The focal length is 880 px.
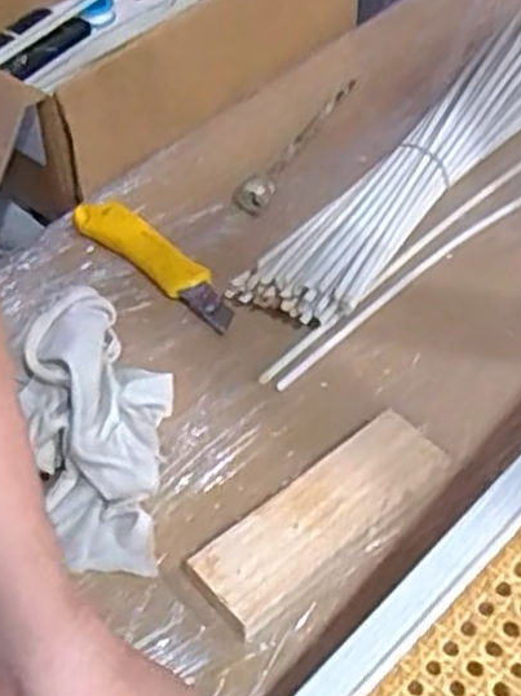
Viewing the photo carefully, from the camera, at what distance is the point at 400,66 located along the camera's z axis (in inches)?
34.02

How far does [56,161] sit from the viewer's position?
73.0cm

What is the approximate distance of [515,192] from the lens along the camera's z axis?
0.73 meters

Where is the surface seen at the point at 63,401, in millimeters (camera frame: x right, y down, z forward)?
(-120, 33, 524)

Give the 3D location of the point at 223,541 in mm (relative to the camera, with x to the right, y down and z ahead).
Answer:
(-22, 111, 499)

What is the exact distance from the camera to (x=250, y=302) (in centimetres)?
64.1

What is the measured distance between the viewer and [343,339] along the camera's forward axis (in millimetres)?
623

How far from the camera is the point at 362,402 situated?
597 millimetres

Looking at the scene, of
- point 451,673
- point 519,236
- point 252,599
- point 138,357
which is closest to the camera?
point 451,673

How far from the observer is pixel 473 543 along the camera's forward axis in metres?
0.46

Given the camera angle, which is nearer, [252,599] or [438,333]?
[252,599]

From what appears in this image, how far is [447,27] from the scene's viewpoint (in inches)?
37.31

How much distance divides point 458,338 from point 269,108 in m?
0.31

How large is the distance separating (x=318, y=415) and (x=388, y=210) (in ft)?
0.60

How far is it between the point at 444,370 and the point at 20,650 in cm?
36.8

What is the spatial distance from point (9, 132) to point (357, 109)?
317 millimetres

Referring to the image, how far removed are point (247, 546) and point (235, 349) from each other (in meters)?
0.17

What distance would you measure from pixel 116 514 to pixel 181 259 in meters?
0.21

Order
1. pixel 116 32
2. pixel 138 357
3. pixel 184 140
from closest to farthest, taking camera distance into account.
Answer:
pixel 138 357 < pixel 184 140 < pixel 116 32

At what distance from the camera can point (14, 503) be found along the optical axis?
13.98 inches

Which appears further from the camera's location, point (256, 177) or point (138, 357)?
point (256, 177)

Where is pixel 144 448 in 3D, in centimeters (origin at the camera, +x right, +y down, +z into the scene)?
(-7.2, 6.2, 53.3)

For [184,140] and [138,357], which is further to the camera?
[184,140]
